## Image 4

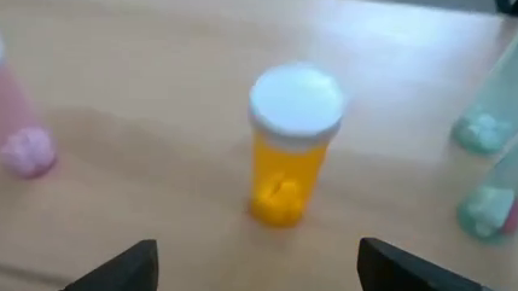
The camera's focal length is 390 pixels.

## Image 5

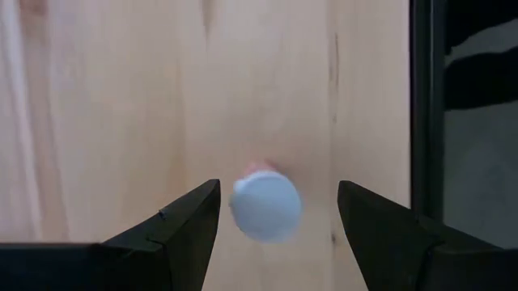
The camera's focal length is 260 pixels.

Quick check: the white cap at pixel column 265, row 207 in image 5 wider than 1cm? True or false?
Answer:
true
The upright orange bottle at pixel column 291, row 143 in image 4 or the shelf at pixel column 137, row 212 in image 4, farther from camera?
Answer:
I'd go with the shelf.
